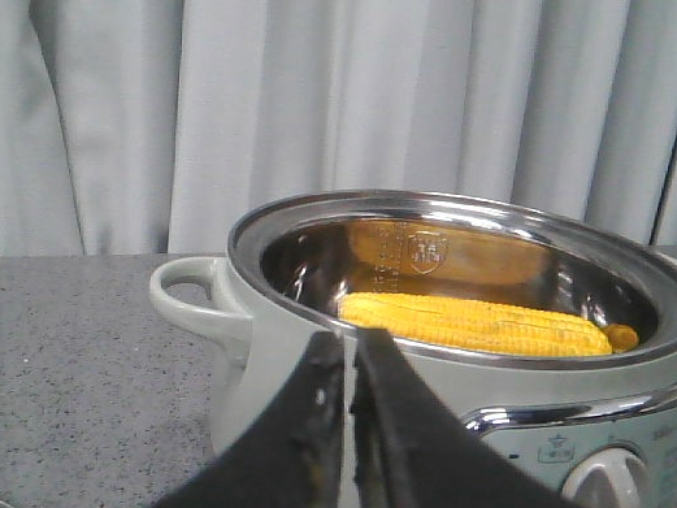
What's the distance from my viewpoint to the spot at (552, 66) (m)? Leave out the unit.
0.753
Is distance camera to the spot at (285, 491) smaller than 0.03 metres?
no
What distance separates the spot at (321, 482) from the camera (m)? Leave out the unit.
0.065
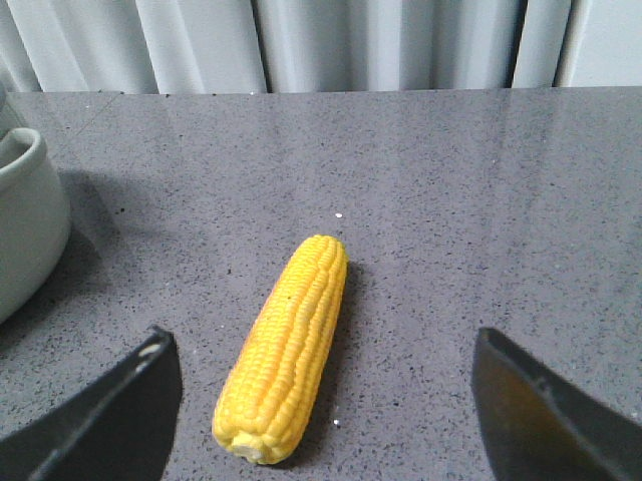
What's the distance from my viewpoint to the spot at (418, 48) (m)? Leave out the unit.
0.613
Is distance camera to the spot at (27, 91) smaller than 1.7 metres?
yes
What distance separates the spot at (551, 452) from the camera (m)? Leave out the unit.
0.072
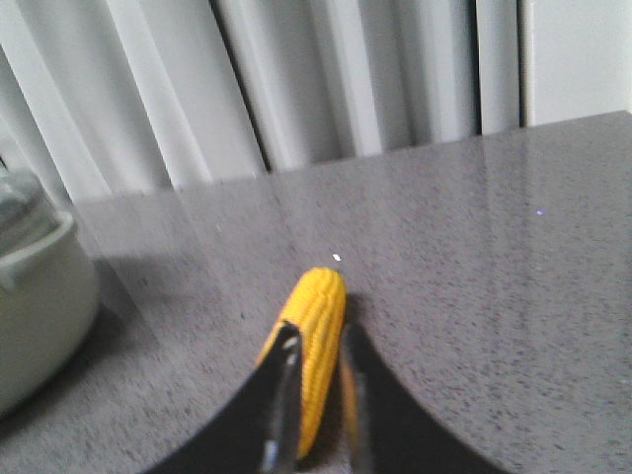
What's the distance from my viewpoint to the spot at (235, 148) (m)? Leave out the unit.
0.704
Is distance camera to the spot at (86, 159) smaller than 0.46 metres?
no
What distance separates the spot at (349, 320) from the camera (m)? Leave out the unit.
0.387
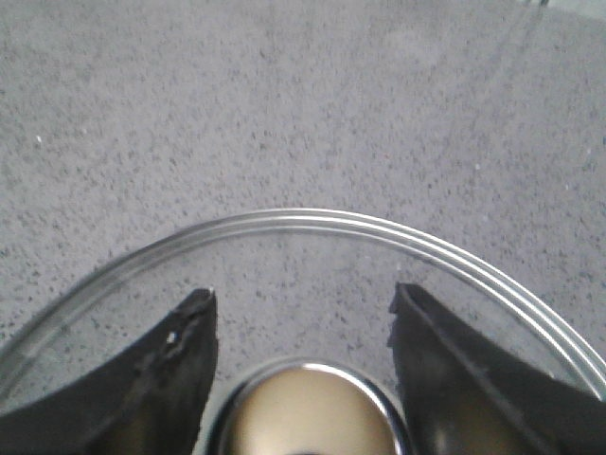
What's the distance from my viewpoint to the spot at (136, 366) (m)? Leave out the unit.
0.073
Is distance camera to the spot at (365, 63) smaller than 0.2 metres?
no
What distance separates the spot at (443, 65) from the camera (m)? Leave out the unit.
0.360
